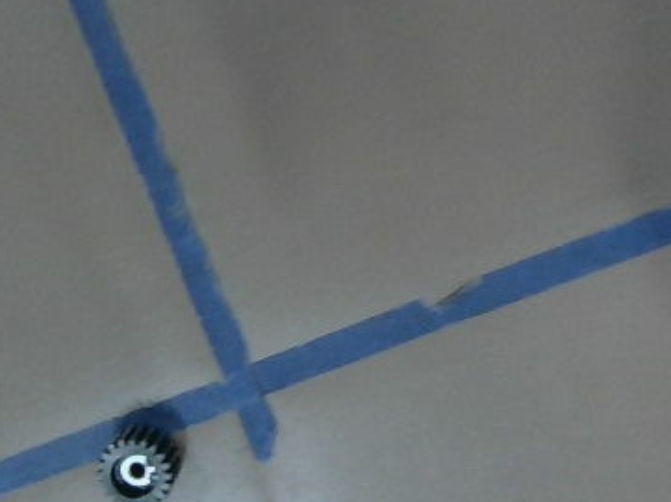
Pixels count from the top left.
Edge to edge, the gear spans 27 millimeters.
